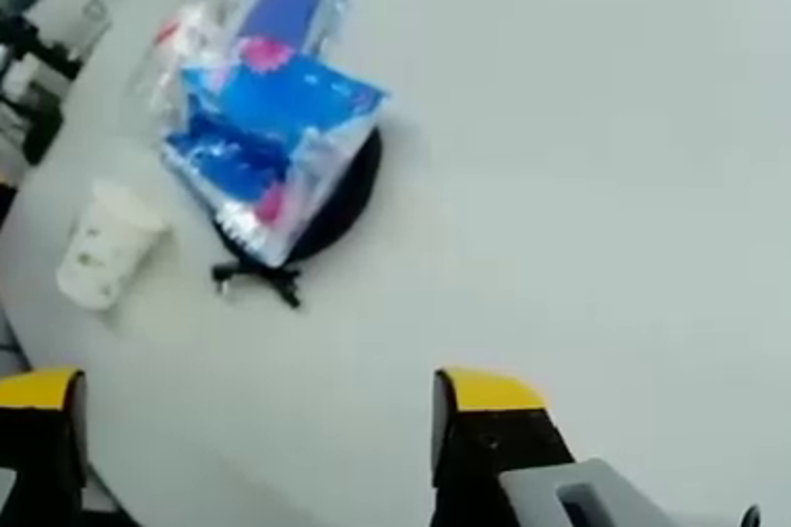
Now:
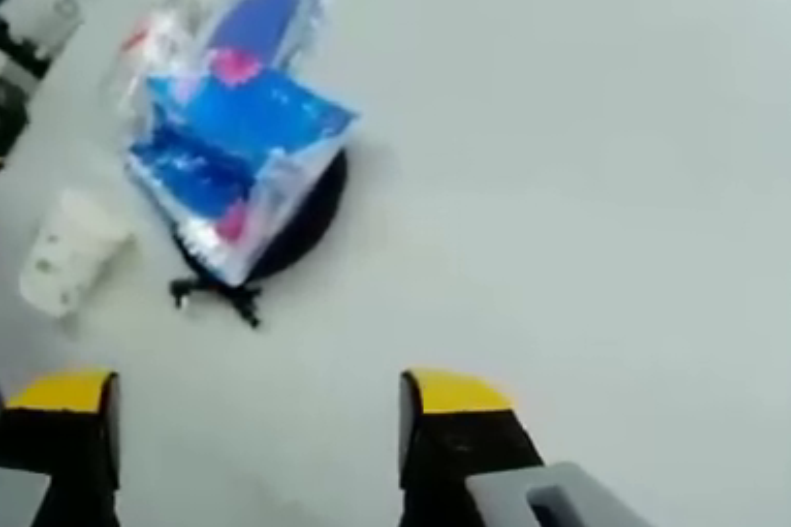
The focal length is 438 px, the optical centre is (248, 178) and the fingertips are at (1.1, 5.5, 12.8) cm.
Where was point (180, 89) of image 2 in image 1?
[213, 80]
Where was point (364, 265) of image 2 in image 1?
[400, 243]
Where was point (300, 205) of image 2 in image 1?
[337, 184]
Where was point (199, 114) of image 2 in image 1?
[232, 102]
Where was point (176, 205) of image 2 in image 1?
[213, 191]
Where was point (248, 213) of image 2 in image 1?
[285, 195]
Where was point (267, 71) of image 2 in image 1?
[298, 57]
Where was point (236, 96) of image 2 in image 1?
[267, 82]
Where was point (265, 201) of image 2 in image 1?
[301, 182]
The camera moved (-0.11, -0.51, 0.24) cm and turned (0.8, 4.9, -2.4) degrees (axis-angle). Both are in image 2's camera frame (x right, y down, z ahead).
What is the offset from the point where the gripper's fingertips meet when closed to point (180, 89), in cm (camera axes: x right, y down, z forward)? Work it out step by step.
Same point in image 1: (213, 80)
Lens distortion: small
With the camera's turn undone = (213, 80) rotated by (-0.8, -4.9, 2.4) degrees = (179, 83)
Shift in y = 83 − 89 = -6 px, too small to triangulate
Depth by eye ≈ 26.6 cm
Right of the camera = (x − centre x) × depth / focal length = (180 − 248) × 26.6 / 438 = -4.1 cm
Down from the camera = (y − centre y) × depth / focal length = (89 − 178) × 26.6 / 438 = -5.4 cm
Offset = (right, down, depth) − fingertips = (-4.1, -5.4, 26.6) − (1.1, 5.5, 12.8) = (-5.2, -10.9, 13.8) cm
If I closed now, would that point be between the fingertips? no
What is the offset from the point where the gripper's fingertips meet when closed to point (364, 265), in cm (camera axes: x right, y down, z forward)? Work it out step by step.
Same point in image 1: (400, 243)
Lens distortion: small
With the camera's turn undone = (400, 243) rotated by (-0.8, -4.9, 2.4) degrees = (357, 253)
Shift in y = 253 − 265 = -12 px
Pixels from centre = 253 − 178 = 75 px
Depth = (focal length × move down − pixels from centre × move ahead) / shift = (438 × (-0.51) − 75 × 0.24) / (-12) = (-223.38 − 18) / (-12) = -241.38 / (-12) = 20.1 cm
Right of the camera ≈ 5.5 cm
Down from the camera ≈ 4.1 cm
Offset = (right, down, depth) − fingertips = (5.5, 4.1, 20.1) − (1.1, 5.5, 12.8) = (4.4, -1.4, 7.3) cm
If I closed now, would that point be between the fingertips? no
